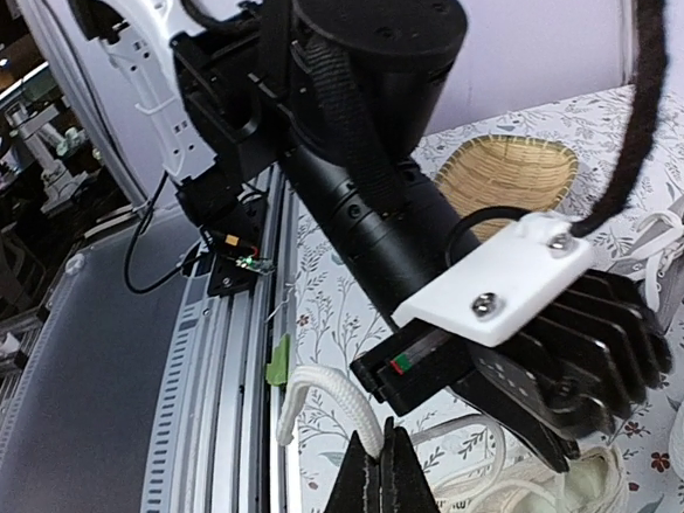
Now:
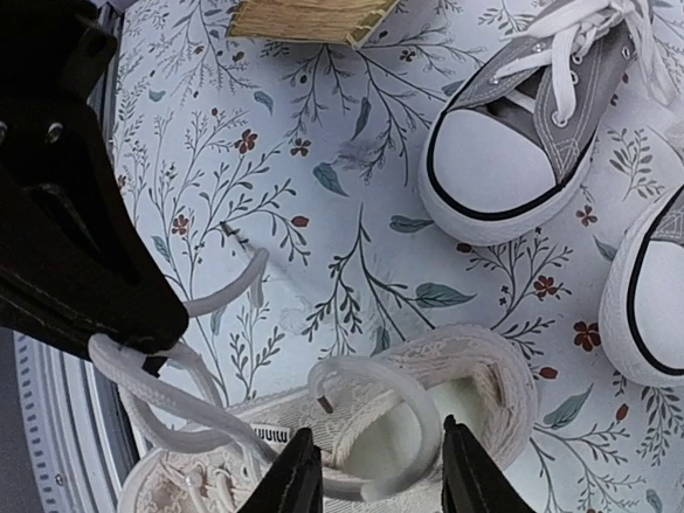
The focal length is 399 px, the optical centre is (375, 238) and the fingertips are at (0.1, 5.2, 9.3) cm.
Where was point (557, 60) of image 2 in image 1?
[648, 275]
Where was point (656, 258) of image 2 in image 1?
out of view
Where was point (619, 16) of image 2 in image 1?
out of view
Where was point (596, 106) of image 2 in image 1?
[672, 306]
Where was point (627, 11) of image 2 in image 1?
out of view
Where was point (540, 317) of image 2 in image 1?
[628, 449]
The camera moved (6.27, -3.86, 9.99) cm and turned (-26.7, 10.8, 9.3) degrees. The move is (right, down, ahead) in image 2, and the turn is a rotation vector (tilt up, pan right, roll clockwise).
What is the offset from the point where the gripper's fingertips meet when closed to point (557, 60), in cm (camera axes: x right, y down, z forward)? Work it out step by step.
Same point in image 1: (648, 275)
Lens distortion: too large to triangulate
Depth ≈ 17.4 cm
Right of the camera ≈ 9.2 cm
Down from the camera ≈ -9.1 cm
From the fingertips = (right, down, depth) − fingertips = (9.2, -9.1, 17.4) − (0.1, 5.2, 9.3) = (9.1, -14.3, 8.1) cm
Is that point where the fingertips would close? no
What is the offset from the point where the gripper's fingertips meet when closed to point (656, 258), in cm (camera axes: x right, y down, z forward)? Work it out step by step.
Same point in image 1: out of view, so can't triangulate
Depth ≈ 15.5 cm
Right of the camera ≈ 13.2 cm
Down from the camera ≈ 0.9 cm
From the fingertips = (right, down, depth) − fingertips = (13.2, 0.9, 15.5) − (0.1, 5.2, 9.3) = (13.1, -4.3, 6.2) cm
Is that point where the fingertips would close? no
